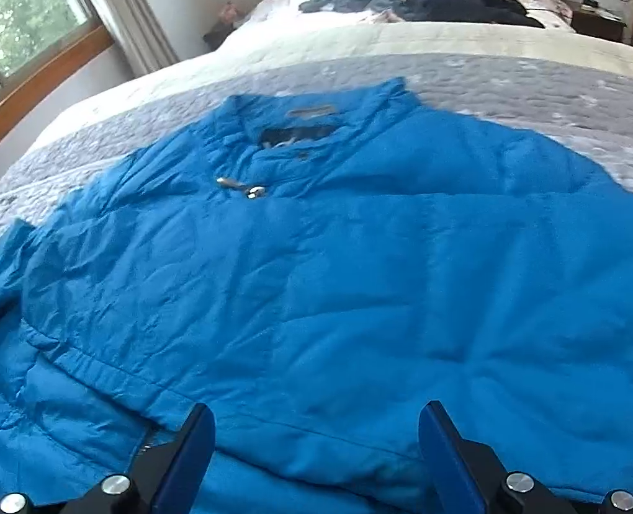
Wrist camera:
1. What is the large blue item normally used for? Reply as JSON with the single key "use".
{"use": "wearing on the upper body to keep warm"}
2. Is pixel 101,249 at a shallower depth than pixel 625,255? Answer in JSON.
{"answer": false}
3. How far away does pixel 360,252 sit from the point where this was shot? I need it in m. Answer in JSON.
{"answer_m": 0.187}
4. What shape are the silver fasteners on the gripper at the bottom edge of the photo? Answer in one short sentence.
They are round.
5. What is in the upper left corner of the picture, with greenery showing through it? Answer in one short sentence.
It is a window.
